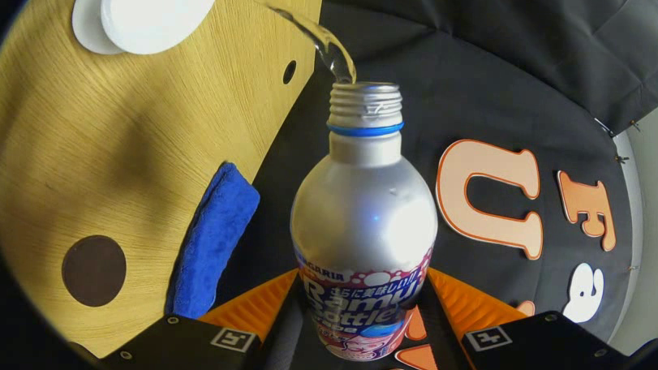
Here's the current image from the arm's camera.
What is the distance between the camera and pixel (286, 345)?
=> Around 92 mm
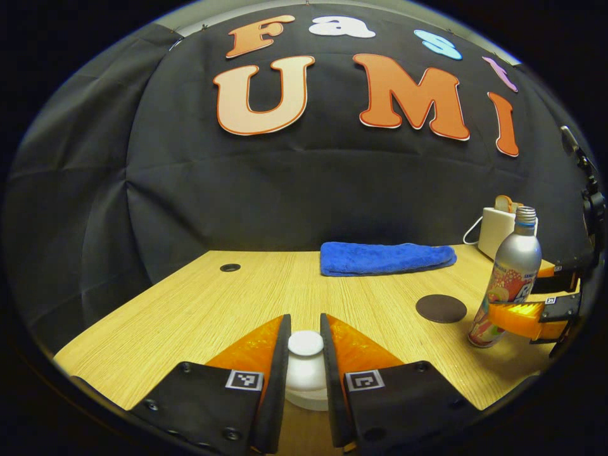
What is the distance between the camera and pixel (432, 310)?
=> Around 273 mm
